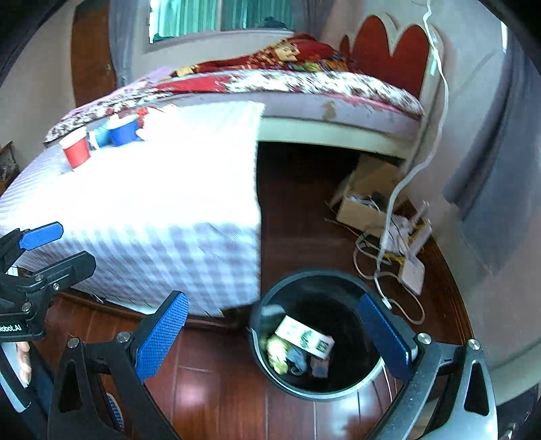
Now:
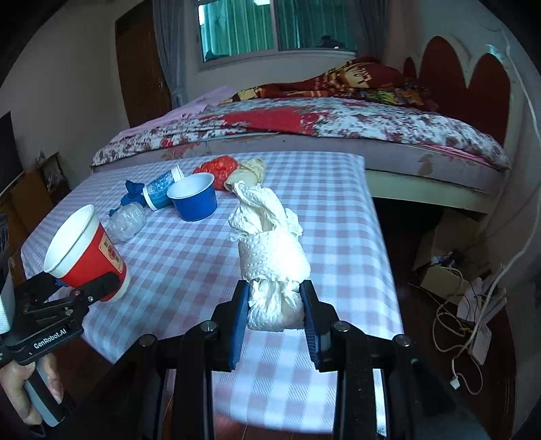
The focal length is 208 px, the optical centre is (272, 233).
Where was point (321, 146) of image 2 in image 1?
[230, 99]
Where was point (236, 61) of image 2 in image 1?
[180, 41]
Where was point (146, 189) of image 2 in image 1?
[92, 132]
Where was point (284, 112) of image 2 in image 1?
[205, 77]
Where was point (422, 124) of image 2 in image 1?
[326, 77]
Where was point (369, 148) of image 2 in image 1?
[273, 99]
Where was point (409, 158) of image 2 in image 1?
[312, 105]
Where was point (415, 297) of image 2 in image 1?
[332, 231]
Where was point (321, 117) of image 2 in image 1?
[233, 78]
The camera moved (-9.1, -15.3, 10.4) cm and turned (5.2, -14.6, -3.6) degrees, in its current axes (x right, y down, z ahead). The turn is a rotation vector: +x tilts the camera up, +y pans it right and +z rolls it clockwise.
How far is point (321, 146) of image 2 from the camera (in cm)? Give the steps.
Same point in image 1: (230, 99)
Lens distortion: too large to triangulate
Estimated depth ≈ 54.0 cm
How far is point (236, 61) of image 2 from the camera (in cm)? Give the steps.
Same point in image 1: (180, 41)
Lens distortion: too large to triangulate
Estimated depth ≈ 151.0 cm
